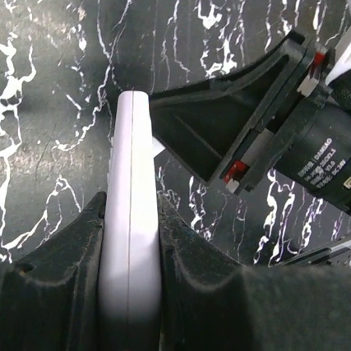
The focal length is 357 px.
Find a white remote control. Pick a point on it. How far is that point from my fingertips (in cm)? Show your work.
Where the fingertips would meet: at (131, 199), depth ≈ 14.9 cm
White remote control: at (130, 145), depth ≈ 13.9 cm
Forward = object depth − fingertip depth = 13.9 − 14.9 = -1.0 cm
Right of the fingertips ≈ 0.0 cm
Down from the fingertips ≈ -2.2 cm
Total distance = √(forward² + right² + down²) = √((-1.0)² + 0.0² + (-2.2)²) = 2.4 cm
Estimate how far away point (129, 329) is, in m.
0.082
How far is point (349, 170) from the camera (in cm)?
19.9
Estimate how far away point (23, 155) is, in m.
0.268
